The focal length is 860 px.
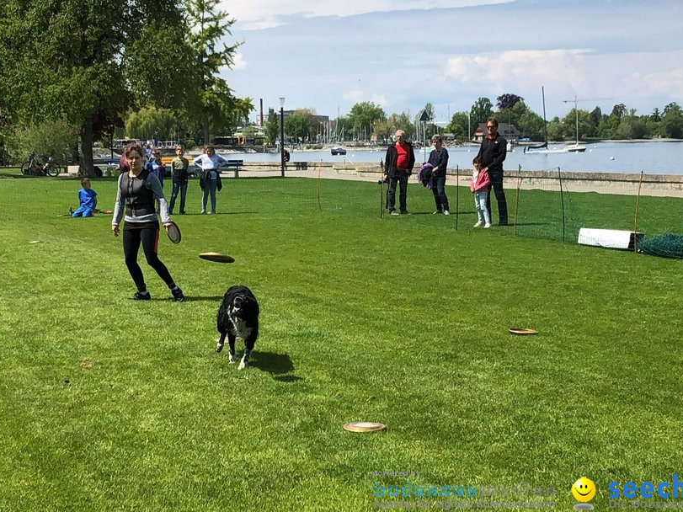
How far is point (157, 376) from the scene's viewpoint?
6829 mm

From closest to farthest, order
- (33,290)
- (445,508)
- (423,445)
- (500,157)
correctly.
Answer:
(445,508) → (423,445) → (33,290) → (500,157)

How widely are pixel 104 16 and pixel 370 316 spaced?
124 feet

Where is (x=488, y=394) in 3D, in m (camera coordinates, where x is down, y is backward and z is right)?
(1.03, -6.41, 1.09)

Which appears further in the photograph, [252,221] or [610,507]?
[252,221]

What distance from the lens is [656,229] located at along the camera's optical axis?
18473 millimetres

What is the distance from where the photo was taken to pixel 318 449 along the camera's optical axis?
5260mm

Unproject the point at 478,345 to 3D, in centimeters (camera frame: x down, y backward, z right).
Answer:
(83, -795, 126)

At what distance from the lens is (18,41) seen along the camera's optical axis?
138 feet

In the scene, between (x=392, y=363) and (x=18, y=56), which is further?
(x=18, y=56)

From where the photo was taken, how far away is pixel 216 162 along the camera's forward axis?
22.5 metres

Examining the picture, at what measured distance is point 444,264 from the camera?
524 inches

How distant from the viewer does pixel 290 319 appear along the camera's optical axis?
9.01m

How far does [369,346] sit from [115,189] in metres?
28.7

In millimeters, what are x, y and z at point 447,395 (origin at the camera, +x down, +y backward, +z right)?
(1033, -6378, 785)

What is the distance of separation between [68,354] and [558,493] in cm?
461

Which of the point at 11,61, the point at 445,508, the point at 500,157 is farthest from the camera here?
the point at 11,61

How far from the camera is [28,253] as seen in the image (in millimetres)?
13981

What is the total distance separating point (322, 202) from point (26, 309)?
17834 mm

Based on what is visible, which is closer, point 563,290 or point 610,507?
point 610,507

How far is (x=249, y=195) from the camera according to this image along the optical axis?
100 ft

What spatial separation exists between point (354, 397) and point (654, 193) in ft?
87.4

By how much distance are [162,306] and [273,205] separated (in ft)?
53.9
